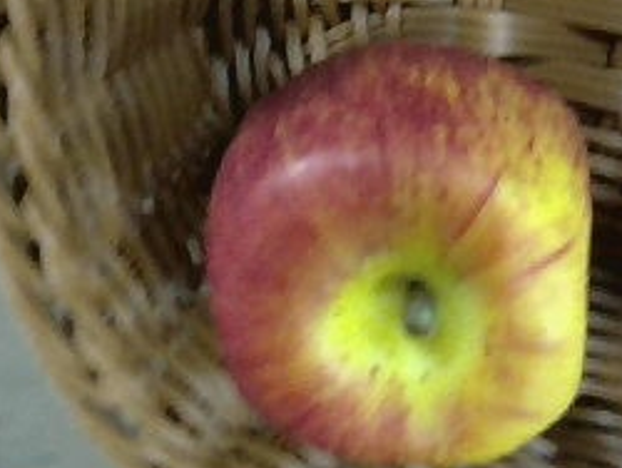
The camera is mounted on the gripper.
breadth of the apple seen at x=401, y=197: 0.062 metres
